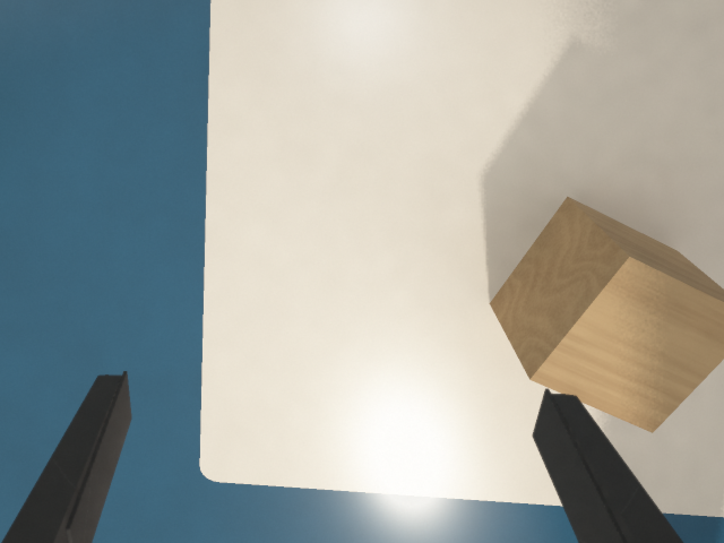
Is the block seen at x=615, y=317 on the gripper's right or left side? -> right
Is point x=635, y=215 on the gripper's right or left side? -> right
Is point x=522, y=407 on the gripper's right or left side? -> right
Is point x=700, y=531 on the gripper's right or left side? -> right
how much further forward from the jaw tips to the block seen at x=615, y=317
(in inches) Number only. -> 3.8
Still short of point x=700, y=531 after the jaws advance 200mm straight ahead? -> no
